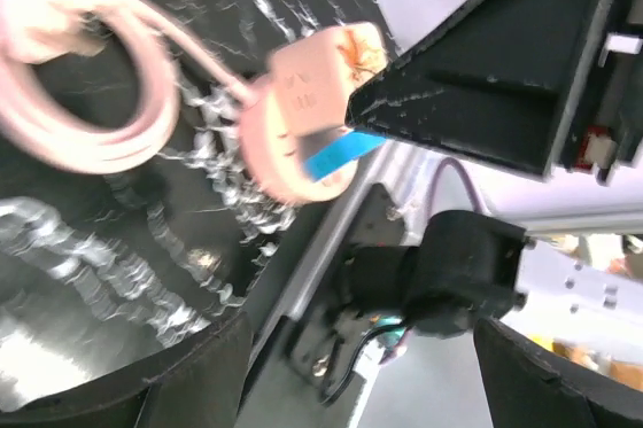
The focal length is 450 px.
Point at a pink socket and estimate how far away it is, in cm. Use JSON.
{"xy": [269, 147], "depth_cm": 29.6}
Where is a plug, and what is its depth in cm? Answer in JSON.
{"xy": [41, 21], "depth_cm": 19.0}
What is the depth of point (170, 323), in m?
0.27
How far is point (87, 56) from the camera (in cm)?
23.2
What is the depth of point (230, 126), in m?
0.31
